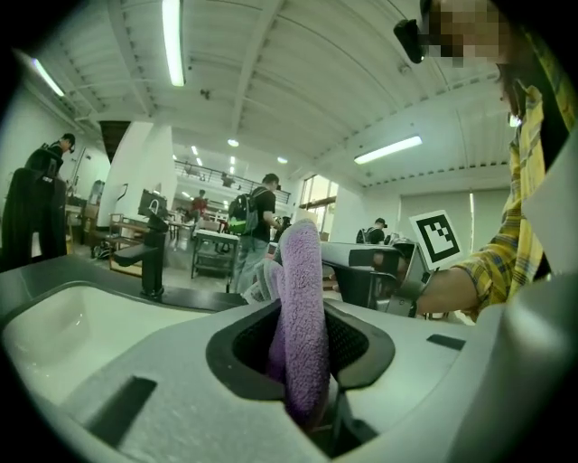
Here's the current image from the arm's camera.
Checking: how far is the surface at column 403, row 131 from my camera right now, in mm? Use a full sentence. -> From the viewpoint of this photo, the surface at column 403, row 131 is 1555 mm away.
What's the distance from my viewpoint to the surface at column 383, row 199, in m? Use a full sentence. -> The surface at column 383, row 199 has a depth from the camera of 3.445 m.
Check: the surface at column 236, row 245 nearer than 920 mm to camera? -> no
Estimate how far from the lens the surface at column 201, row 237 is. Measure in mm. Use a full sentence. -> The depth of the surface at column 201, row 237 is 1908 mm.
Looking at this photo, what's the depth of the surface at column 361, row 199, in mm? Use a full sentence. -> From the lens, the surface at column 361, row 199 is about 4092 mm away.
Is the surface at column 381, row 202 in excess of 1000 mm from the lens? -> yes
